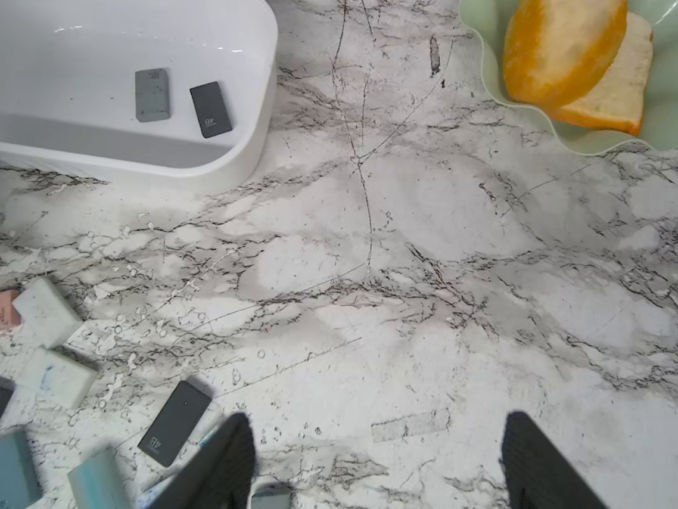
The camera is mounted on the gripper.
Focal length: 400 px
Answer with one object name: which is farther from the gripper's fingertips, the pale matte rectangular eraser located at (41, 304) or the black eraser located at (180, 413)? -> the pale matte rectangular eraser
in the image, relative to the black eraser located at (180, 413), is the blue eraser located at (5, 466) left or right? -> left
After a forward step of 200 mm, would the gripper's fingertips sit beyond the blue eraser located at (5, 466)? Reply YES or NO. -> YES
